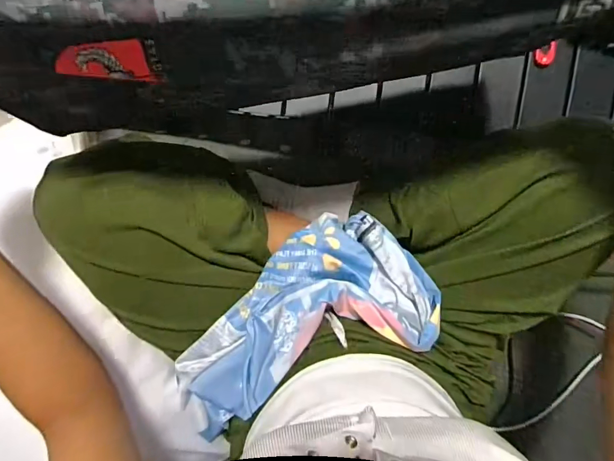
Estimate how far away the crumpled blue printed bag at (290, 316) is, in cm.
51.0
